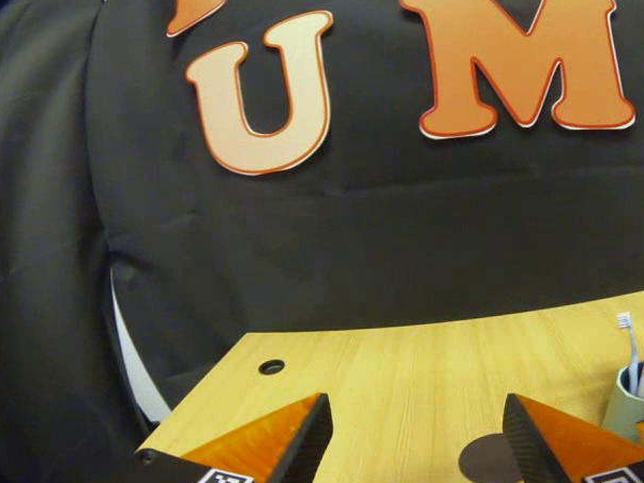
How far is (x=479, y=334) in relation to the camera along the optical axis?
53.9 centimetres

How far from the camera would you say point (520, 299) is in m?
0.56

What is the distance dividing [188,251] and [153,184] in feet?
0.60

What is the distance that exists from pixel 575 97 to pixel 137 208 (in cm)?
90.9

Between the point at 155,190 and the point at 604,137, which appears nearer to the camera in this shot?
the point at 604,137

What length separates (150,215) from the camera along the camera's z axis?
713mm

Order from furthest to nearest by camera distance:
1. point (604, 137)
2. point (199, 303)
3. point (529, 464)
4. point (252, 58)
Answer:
point (199, 303)
point (252, 58)
point (604, 137)
point (529, 464)

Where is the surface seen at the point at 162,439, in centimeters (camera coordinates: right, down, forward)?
(-28.2, 33.8, 41.5)

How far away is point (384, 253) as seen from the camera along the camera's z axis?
0.60 m

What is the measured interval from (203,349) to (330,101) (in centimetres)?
68.9

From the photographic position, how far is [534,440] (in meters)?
0.08

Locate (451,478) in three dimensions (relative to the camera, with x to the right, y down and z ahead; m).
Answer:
(0.113, 0.284, 0.260)

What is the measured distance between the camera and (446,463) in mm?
284

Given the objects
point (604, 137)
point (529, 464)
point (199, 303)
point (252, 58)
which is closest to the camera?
point (529, 464)

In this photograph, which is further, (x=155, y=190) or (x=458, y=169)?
(x=155, y=190)

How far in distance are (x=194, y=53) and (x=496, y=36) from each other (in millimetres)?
572

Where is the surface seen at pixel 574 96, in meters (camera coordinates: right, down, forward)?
(0.390, -0.280, 0.399)

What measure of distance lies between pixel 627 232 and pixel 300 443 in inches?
26.41

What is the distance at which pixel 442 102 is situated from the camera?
480mm

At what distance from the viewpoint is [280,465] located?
0.09 m

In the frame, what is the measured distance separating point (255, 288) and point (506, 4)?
0.76 m

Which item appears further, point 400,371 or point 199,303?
point 199,303

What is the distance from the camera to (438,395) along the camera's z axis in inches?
16.03
